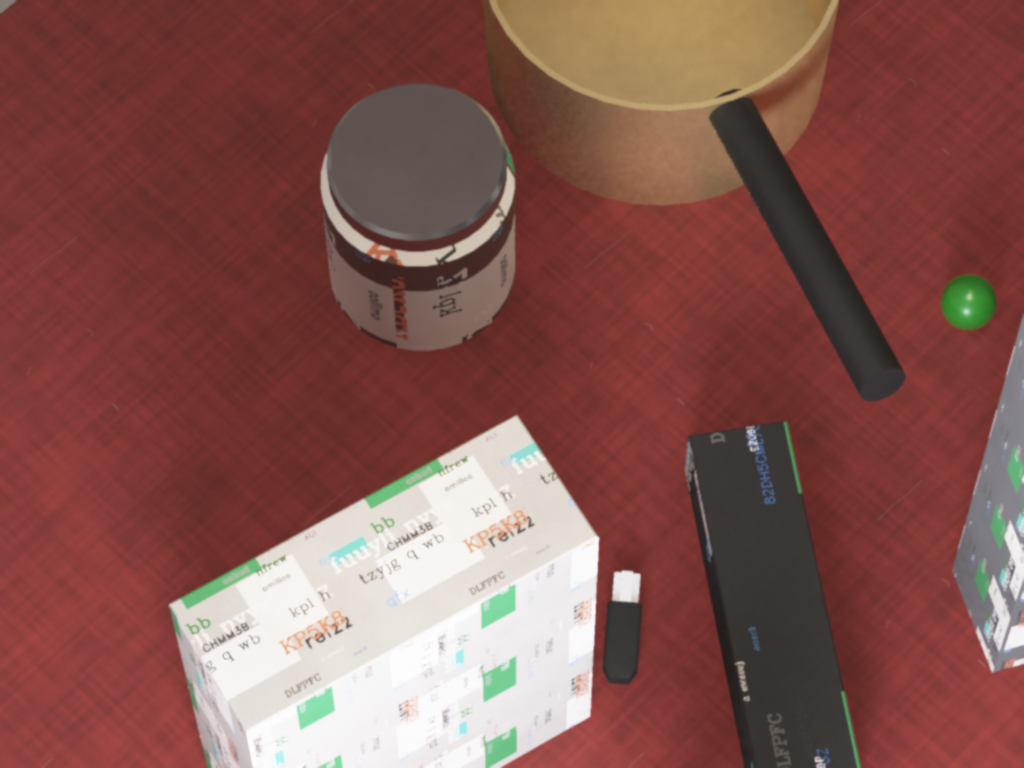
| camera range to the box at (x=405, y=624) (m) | 1.4 |
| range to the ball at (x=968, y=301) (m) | 1.7 |
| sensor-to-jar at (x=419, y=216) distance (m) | 1.6 |
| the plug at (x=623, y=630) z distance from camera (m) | 1.6 |
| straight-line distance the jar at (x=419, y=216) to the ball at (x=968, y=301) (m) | 0.3 |
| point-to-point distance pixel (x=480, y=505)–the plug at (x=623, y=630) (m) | 0.2 |
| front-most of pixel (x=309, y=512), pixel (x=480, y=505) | pixel (x=480, y=505) |
